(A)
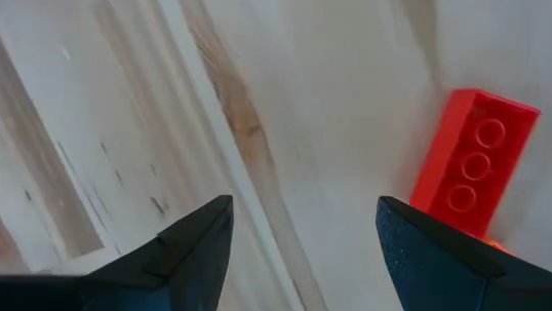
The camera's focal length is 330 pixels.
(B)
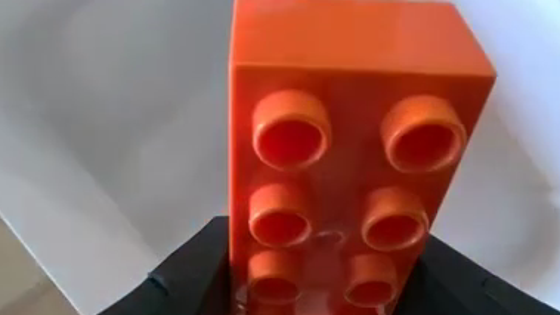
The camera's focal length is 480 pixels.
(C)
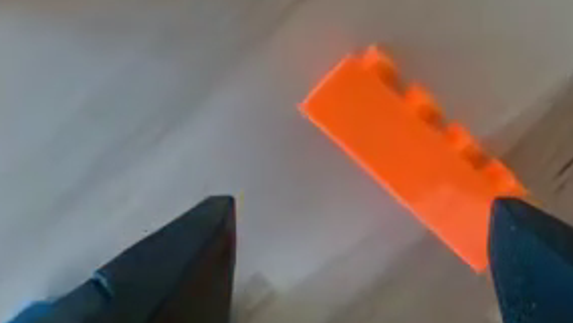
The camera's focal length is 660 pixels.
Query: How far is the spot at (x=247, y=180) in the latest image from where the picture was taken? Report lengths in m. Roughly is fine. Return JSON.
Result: {"answer_m": 0.21}
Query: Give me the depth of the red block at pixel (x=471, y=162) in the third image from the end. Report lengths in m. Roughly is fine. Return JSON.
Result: {"answer_m": 0.15}
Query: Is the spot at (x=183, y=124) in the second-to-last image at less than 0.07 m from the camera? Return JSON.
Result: {"answer": false}
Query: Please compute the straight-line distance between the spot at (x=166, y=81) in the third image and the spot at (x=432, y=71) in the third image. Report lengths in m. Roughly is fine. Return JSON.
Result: {"answer_m": 0.08}
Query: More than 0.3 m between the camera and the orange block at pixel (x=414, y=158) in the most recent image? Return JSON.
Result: {"answer": false}
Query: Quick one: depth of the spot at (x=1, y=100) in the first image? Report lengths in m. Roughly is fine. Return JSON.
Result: {"answer_m": 0.17}
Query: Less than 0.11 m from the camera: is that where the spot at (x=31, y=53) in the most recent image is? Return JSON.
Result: {"answer": false}
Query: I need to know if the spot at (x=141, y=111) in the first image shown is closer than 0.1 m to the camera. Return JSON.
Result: {"answer": false}
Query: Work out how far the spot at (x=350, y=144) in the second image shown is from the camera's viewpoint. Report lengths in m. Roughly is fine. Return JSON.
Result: {"answer_m": 0.07}
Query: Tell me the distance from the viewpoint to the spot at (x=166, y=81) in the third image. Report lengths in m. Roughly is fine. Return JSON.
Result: {"answer_m": 0.20}
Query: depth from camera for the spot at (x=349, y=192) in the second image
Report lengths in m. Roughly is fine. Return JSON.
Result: {"answer_m": 0.07}
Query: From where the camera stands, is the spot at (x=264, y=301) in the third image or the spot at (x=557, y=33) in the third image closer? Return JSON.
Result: {"answer": "spot at (x=557, y=33) in the third image"}
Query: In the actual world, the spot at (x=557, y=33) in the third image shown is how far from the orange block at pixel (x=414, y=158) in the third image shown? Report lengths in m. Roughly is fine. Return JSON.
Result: {"answer_m": 0.06}
